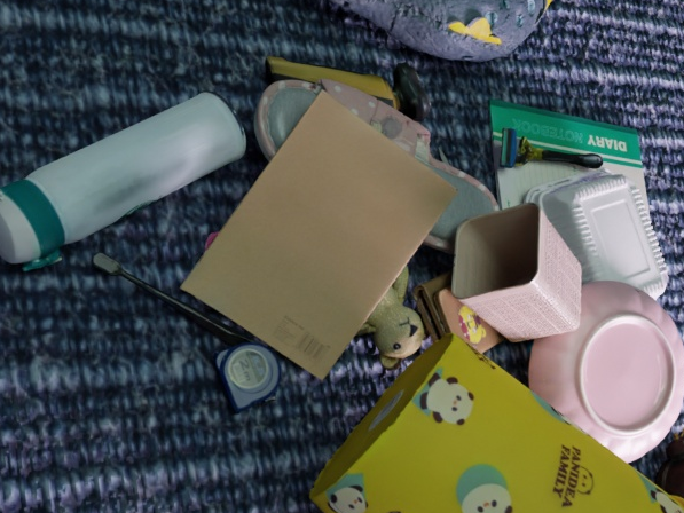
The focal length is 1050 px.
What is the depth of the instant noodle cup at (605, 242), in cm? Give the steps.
Opposite edges: (569, 177), (657, 298)
Physical span across the view ~ 16.1 cm
Apparent span = sqrt((657 - 569)**2 + (298 - 177)**2) = 150 px
Distance = focal length * physical span / apparent span = 1050 * 16.1 / 150 = 112.7 cm
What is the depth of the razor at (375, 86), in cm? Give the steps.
Opposite edges: (266, 58), (429, 100)
Physical span across the view ~ 16.6 cm
Apparent span = sqrt((429 - 266)**2 + (100 - 58)**2) = 168 px
Distance = focal length * physical span / apparent span = 1050 * 16.6 / 168 = 103.8 cm
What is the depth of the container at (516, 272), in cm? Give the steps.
Opposite edges: (520, 204), (519, 341)
Physical span across the view ~ 13.1 cm
Apparent span = sqrt((520 - 519)**2 + (341 - 204)**2) = 137 px
Distance = focal length * physical span / apparent span = 1050 * 13.1 / 137 = 100.4 cm
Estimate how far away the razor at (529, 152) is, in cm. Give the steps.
Opposite edges: (500, 157), (603, 159)
Physical span across the view ~ 11.3 cm
Apparent span = sqrt((603 - 500)**2 + (159 - 157)**2) = 103 px
Distance = focal length * physical span / apparent span = 1050 * 11.3 / 103 = 115.2 cm
